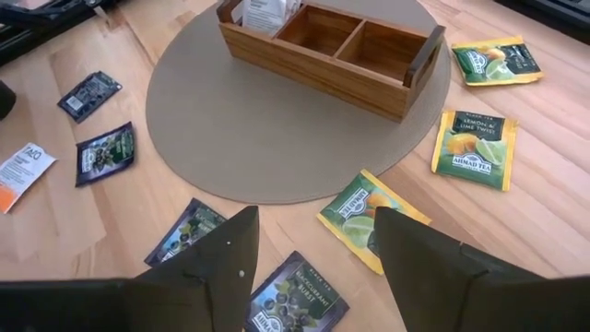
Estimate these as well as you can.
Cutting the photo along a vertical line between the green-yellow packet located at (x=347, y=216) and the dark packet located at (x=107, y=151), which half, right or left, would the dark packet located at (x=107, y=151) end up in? Left.
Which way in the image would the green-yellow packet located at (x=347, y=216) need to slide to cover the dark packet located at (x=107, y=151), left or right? Left.
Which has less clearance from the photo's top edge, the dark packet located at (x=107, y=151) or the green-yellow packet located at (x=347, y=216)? The dark packet.
